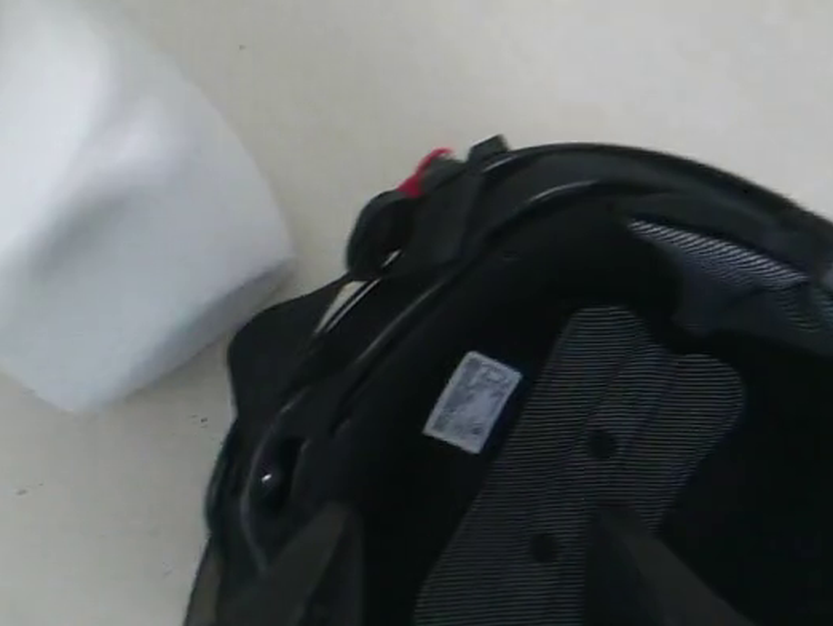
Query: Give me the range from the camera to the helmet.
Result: 304 mm.
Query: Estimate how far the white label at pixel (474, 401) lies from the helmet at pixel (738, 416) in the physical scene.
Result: 103 mm.
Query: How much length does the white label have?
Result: 38 mm.
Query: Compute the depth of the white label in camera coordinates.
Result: 322 mm.
